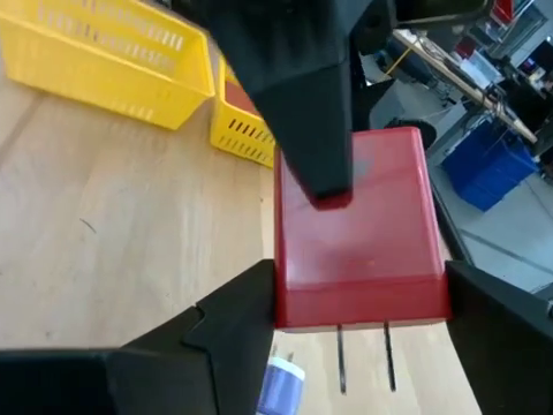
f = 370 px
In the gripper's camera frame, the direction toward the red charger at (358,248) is up.
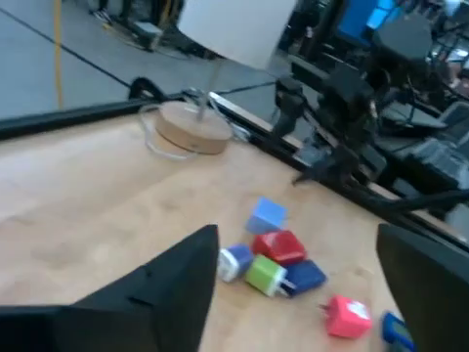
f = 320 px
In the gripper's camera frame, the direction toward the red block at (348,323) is down.
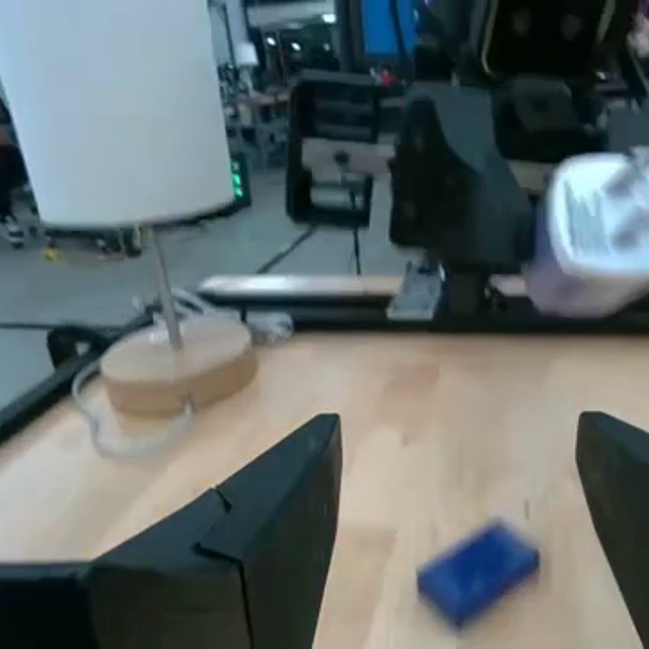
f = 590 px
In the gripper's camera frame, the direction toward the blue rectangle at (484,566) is down.
